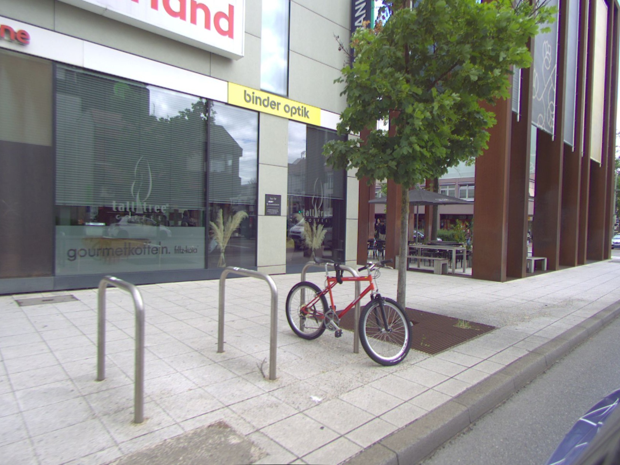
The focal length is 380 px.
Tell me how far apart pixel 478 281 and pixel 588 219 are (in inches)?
419

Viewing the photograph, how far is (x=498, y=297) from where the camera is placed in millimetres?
7849

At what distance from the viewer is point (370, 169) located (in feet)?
16.5

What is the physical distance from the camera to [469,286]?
907 centimetres

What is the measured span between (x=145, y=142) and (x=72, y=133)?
52.6 inches

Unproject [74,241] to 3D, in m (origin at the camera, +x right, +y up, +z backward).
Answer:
(-4.24, -0.16, -6.64)

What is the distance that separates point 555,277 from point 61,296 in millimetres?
12064

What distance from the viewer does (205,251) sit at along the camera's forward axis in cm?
849

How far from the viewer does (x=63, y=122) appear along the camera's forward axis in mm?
6515

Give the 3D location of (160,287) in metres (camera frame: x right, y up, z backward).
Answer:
(-2.89, -1.02, -7.23)

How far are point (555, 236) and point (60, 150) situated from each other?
15.1 m

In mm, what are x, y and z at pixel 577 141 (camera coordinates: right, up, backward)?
(10428, 3442, -15842)

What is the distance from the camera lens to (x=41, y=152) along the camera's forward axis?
6.22 m

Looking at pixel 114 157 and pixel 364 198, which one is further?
pixel 364 198

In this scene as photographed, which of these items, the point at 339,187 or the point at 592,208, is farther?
the point at 592,208

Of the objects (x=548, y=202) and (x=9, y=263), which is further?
(x=548, y=202)

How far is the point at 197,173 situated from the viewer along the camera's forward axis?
329 inches

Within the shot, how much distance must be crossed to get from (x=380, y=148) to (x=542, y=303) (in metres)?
4.61

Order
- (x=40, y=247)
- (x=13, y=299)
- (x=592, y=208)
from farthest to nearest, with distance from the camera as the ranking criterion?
(x=592, y=208) → (x=40, y=247) → (x=13, y=299)

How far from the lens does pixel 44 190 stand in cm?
629

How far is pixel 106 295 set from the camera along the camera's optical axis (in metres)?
6.36

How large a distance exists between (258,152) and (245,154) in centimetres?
33

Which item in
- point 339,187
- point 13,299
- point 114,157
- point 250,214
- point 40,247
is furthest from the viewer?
point 339,187
